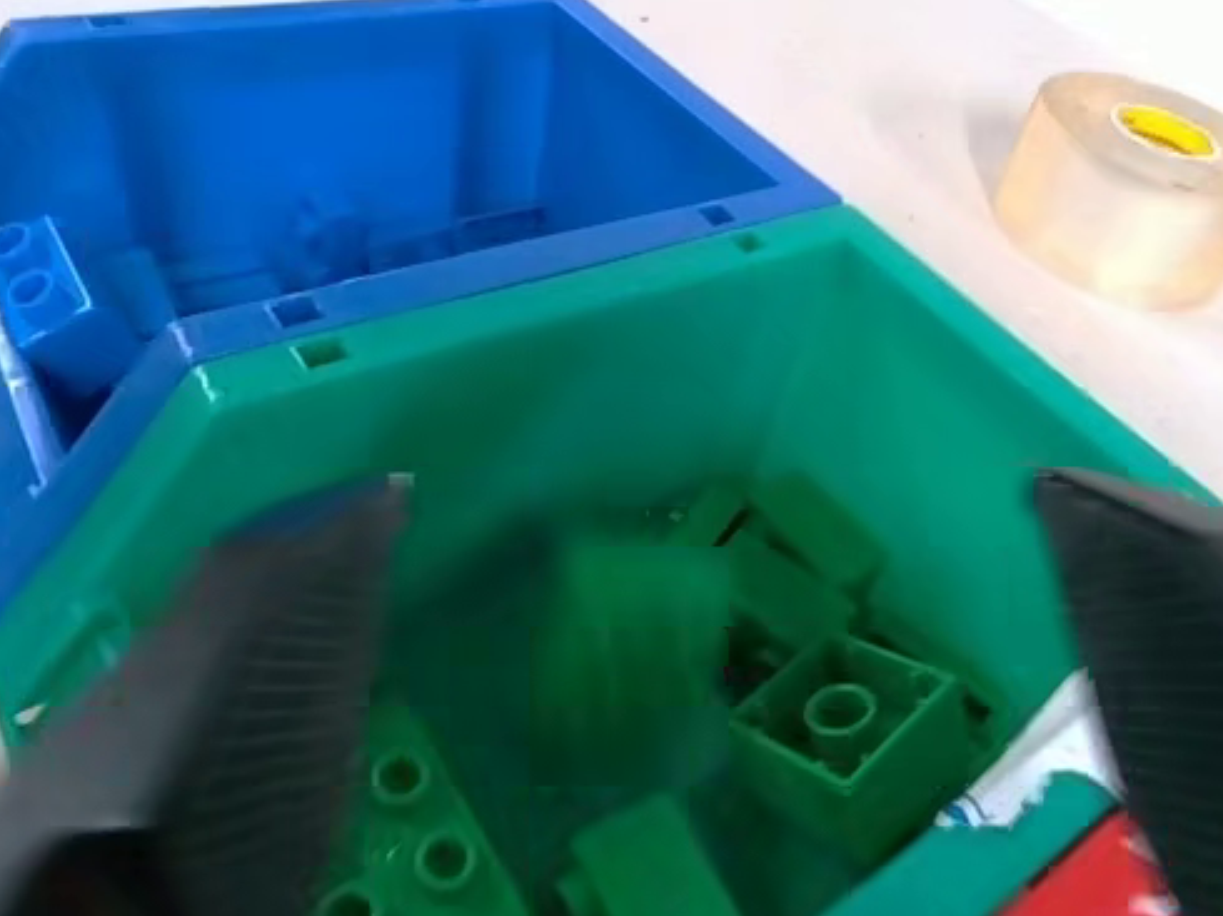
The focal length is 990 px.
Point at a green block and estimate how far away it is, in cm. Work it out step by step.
Pixel: (852, 740)
Endpoints: (787, 814), (926, 667)
Apparent size = sqrt((926 - 787)^2 + (814 - 667)^2) = 202 px
Physical size: about 3.8 cm
Distance from the camera = focal length * physical size / apparent size = 990 * 3.8 / 202 = 18.6 cm
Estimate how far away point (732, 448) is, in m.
0.232
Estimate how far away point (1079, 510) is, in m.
0.094
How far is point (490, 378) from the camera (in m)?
0.170
